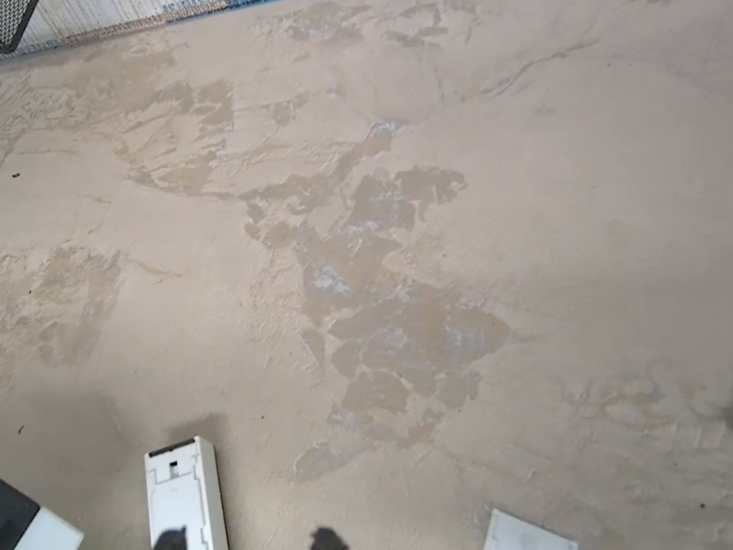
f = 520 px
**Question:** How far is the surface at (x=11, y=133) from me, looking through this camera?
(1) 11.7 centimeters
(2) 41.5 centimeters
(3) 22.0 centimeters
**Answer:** (2) 41.5 centimeters

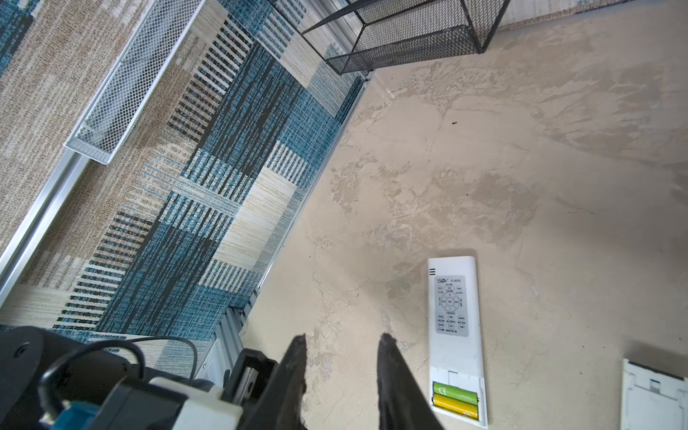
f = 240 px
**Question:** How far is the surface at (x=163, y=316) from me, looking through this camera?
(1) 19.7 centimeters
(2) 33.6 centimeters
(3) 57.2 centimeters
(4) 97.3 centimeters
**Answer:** (3) 57.2 centimeters

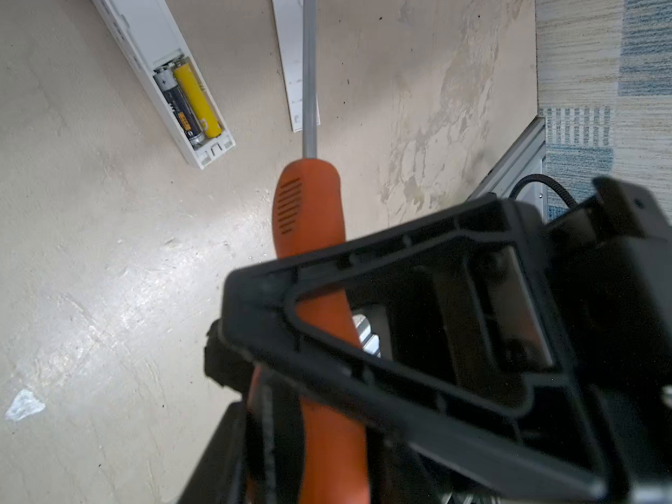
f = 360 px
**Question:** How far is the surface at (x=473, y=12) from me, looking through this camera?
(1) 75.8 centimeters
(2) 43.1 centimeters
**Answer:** (2) 43.1 centimeters

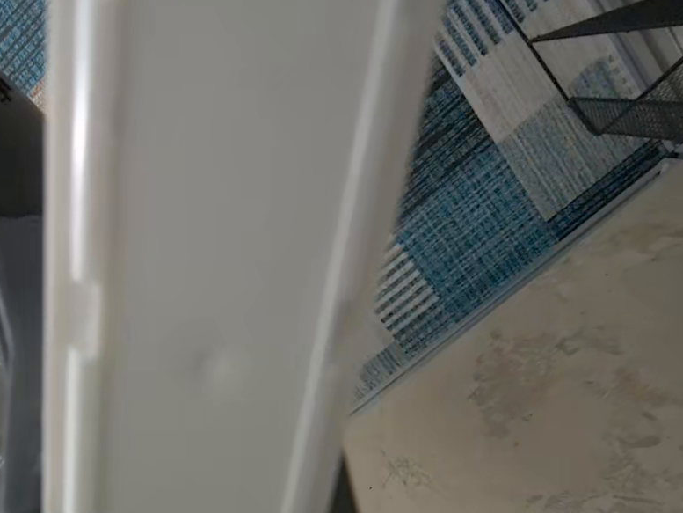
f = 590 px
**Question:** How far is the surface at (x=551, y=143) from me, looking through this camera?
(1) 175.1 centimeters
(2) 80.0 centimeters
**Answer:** (2) 80.0 centimeters

